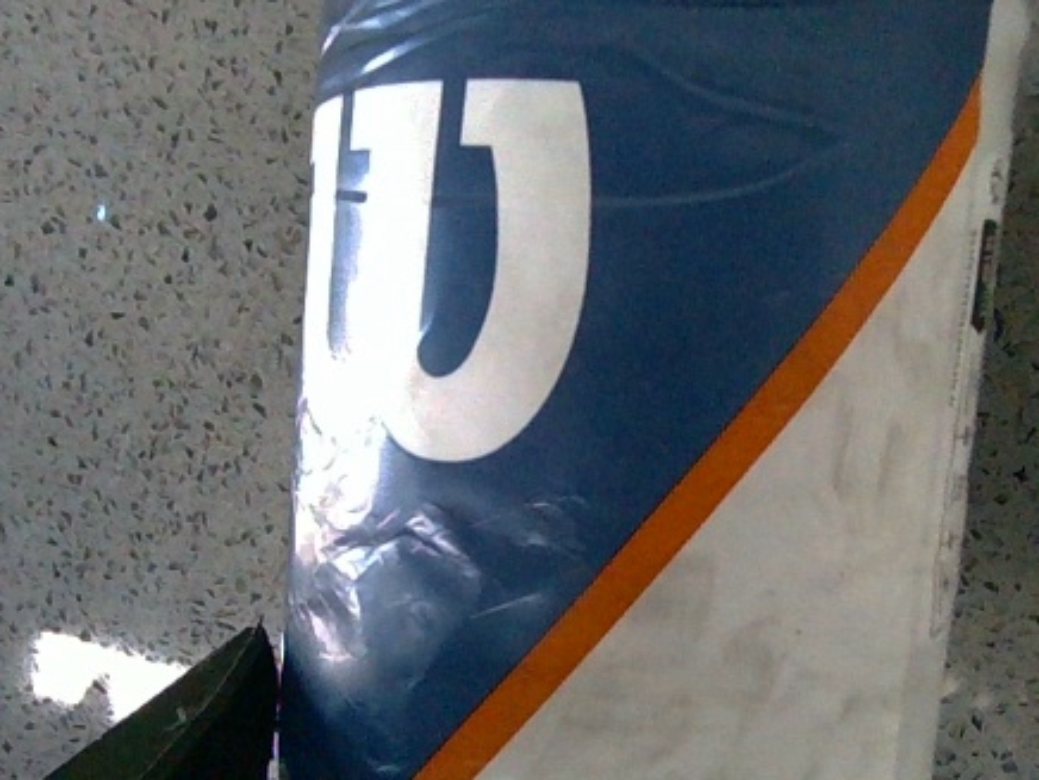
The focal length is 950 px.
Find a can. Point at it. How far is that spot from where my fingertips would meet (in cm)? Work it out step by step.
Where the fingertips would meet: at (652, 661), depth ≈ 10.0 cm
Can: at (649, 413), depth ≈ 7.3 cm
Ahead = object depth - fingertip depth = 7.3 - 10.0 = -2.7 cm
Right of the fingertips ≈ -0.2 cm
Down from the fingertips ≈ -2.5 cm
Straight-line distance = sqrt(ahead^2 + right^2 + down^2) = sqrt((-2.7)^2 + (-0.2)^2 + (-2.5)^2) = 3.7 cm
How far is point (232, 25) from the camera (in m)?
0.160
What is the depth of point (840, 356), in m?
0.074
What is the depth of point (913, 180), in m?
0.074
